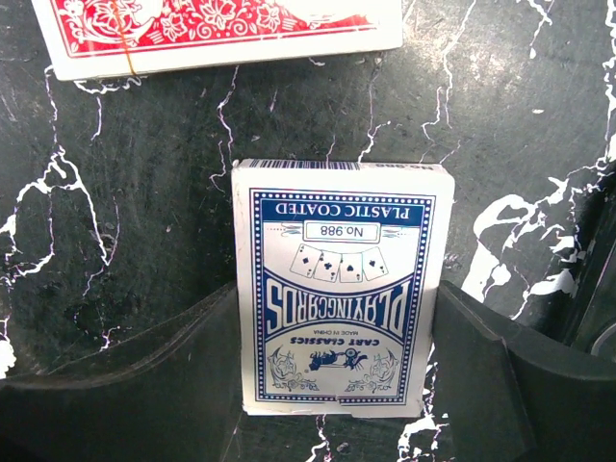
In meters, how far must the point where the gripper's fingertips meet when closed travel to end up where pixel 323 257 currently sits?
0.03

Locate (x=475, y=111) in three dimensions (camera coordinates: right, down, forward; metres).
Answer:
(0.054, -0.038, 0.129)

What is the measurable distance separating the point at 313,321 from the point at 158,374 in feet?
0.20

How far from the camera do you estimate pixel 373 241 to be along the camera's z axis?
0.395 ft

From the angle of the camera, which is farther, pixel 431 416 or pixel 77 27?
pixel 431 416

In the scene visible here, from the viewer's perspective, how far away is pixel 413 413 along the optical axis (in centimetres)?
14.5

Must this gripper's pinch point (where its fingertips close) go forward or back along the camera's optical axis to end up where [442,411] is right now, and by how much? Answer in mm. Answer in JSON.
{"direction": "forward", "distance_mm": 28}

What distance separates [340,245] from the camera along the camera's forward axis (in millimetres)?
121

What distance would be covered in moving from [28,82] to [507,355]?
0.15m

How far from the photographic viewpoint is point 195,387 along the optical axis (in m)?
0.10

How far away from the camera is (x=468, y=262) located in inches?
5.87

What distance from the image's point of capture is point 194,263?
0.500ft

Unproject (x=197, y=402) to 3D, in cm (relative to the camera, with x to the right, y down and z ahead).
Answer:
(-2.5, 3.9, 9.6)

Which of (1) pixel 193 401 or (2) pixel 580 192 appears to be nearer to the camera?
(1) pixel 193 401

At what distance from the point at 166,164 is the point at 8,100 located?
4.9cm

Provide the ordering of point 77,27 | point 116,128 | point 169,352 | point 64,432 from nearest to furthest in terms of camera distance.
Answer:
1. point 64,432
2. point 169,352
3. point 77,27
4. point 116,128

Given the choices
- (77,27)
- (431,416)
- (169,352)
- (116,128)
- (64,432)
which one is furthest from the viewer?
(431,416)

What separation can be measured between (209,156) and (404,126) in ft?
0.21

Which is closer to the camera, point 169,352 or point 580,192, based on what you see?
point 169,352

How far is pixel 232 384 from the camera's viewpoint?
12.5 cm

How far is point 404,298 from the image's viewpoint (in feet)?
0.42

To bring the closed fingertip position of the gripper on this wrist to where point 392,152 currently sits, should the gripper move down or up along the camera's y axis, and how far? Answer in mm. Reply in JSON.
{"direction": "up", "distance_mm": 46}

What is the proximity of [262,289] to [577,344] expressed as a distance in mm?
113

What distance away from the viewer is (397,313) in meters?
0.13

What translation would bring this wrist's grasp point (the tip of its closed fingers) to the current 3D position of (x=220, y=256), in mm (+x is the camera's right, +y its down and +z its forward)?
(-42, -11, 2)

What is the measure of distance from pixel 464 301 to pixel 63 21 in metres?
0.13

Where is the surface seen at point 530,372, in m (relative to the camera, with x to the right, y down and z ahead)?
(0.036, 0.023, 0.064)
